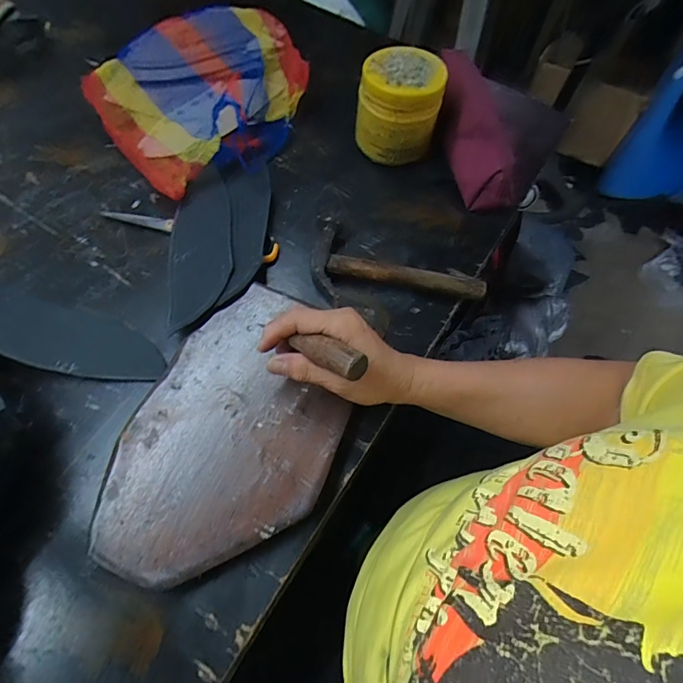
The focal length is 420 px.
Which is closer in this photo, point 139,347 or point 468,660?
point 468,660

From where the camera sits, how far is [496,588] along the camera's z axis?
0.224 m

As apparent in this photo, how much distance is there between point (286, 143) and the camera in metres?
0.555

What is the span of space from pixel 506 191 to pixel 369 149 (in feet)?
0.572

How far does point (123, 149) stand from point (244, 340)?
31.3cm

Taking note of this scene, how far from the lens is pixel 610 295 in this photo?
127.2 cm

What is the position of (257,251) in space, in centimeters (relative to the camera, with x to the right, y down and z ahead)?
(-9.1, -9.7, 45.7)

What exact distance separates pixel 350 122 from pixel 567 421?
0.462m

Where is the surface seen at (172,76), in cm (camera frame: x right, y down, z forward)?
(-21.3, -33.4, 53.3)

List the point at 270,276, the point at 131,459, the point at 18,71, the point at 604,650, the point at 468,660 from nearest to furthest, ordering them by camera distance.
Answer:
the point at 604,650
the point at 468,660
the point at 131,459
the point at 270,276
the point at 18,71

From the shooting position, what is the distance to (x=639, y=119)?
1181mm

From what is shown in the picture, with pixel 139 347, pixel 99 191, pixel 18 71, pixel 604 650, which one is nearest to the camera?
pixel 604 650

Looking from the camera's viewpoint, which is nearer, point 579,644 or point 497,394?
point 579,644

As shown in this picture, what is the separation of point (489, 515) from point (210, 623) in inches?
8.91

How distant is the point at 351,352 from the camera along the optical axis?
0.316m

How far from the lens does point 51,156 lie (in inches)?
20.92

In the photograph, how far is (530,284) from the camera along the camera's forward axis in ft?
3.575

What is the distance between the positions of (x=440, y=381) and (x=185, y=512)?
0.236 meters

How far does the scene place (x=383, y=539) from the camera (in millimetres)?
406

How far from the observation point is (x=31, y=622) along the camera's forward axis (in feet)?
1.050

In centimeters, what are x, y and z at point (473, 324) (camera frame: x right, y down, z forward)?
(27.0, -3.5, 86.8)

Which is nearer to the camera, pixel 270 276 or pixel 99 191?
pixel 270 276

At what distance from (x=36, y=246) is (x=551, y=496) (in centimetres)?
55.1
